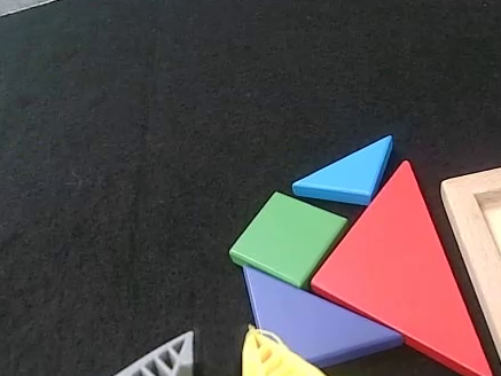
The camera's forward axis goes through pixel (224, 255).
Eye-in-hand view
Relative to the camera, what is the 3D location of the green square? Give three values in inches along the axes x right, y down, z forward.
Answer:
(1.0, -0.3, 8.1)
